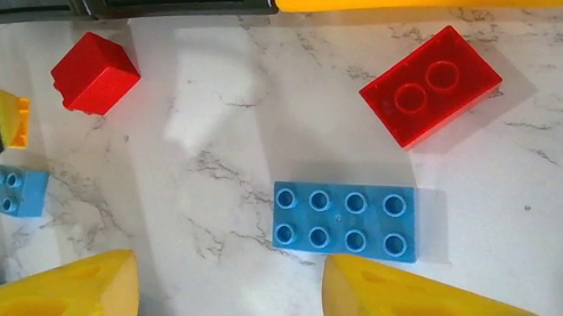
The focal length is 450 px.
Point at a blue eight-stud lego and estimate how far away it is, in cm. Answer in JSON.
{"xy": [345, 219], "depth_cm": 19.8}
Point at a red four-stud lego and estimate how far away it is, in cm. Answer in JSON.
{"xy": [431, 84], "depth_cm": 19.1}
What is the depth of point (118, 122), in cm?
29.3
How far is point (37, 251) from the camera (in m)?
0.304
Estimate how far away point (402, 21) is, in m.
0.223
